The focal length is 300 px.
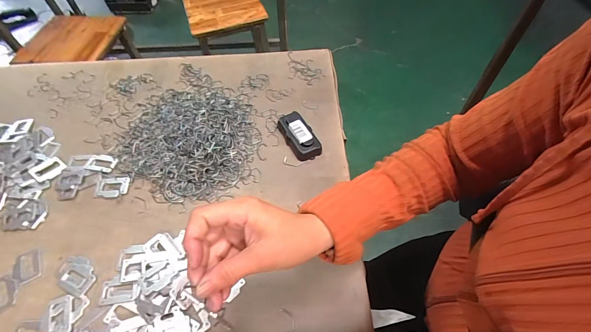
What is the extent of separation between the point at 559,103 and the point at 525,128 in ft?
0.113

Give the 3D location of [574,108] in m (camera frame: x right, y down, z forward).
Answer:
(0.194, -0.040, 0.207)

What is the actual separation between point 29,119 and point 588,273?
881 mm

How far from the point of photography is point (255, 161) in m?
0.555

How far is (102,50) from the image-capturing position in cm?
110.5

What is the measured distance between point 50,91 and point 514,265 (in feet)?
2.931

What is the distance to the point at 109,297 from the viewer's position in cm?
42.5

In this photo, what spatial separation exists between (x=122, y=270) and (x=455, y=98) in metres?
2.039

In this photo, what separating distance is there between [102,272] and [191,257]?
32.3cm

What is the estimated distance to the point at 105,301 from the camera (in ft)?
1.387

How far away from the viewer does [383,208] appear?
0.969ft

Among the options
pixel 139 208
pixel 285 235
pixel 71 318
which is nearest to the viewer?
pixel 285 235

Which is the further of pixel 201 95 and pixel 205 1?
pixel 205 1

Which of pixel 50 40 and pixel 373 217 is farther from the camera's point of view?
pixel 50 40

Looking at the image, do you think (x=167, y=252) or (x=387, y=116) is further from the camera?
(x=387, y=116)

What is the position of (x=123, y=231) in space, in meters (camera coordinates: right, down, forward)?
(-0.279, 0.106, 0.484)

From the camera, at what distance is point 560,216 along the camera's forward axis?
7.99 inches

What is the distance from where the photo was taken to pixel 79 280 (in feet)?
1.449

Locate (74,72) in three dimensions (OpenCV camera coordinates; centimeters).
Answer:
(-53.1, -22.4, 71.7)

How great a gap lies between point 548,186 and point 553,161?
2.3cm

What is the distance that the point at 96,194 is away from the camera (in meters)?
0.525

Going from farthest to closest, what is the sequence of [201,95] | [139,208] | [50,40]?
[50,40] > [201,95] > [139,208]

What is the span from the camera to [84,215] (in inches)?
19.83
